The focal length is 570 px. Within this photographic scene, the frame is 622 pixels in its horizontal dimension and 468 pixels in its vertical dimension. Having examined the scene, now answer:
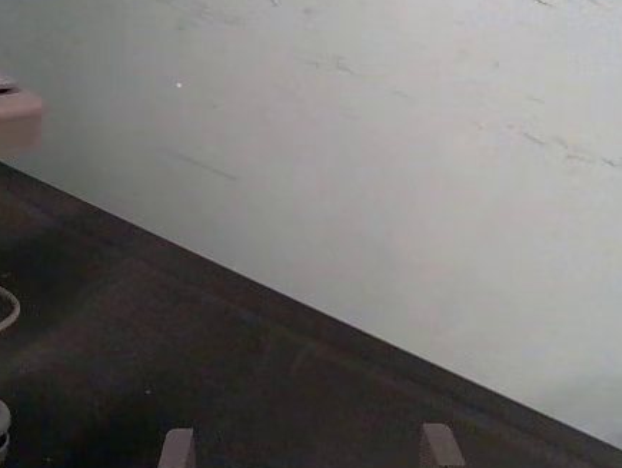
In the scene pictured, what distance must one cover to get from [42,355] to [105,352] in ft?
0.111

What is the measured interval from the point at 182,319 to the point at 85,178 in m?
0.515

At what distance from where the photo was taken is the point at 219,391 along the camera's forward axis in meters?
0.320

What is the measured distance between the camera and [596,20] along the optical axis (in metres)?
0.583

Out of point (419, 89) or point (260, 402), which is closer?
point (260, 402)

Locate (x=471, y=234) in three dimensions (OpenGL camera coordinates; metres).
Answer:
(0.190, 0.000, -0.688)

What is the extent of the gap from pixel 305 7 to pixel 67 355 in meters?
0.492

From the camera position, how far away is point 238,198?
0.746 m

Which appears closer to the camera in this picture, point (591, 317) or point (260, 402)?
point (260, 402)

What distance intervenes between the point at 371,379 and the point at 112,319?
17.3 cm

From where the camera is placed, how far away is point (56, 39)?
2.392 feet

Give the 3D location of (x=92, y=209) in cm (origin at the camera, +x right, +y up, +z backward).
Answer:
(-17.8, 2.0, -44.5)

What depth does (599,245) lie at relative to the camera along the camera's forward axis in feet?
2.147

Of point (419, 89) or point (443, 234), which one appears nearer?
point (419, 89)

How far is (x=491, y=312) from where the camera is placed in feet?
2.343

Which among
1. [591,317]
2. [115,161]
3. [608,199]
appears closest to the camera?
[608,199]

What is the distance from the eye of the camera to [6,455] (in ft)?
0.774

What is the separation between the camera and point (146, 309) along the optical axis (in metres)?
0.356

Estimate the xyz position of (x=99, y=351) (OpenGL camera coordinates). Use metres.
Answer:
(-0.120, -0.067, -0.311)

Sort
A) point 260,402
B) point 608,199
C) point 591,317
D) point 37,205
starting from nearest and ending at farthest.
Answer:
point 260,402 → point 37,205 → point 608,199 → point 591,317

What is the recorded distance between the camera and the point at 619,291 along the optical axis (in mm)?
666

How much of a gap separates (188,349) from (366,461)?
0.122 m

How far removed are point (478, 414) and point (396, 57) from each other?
0.411 meters
